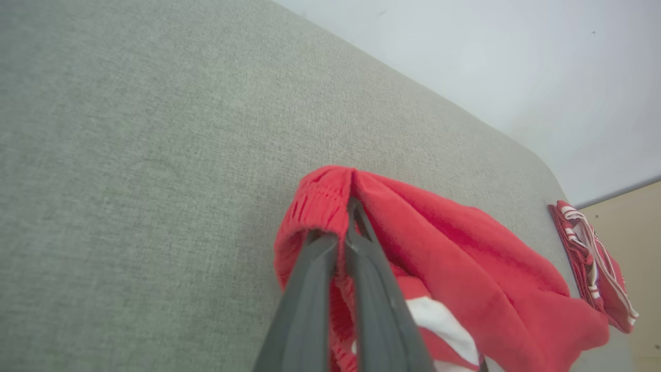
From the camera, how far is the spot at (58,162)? approximately 10.8 cm
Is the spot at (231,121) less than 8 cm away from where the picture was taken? no
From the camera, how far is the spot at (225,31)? approximately 19.8 cm
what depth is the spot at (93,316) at approximately 9.7 cm
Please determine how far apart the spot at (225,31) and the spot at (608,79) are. approximately 83.0 cm
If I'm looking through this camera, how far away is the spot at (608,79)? approximately 55.2 cm
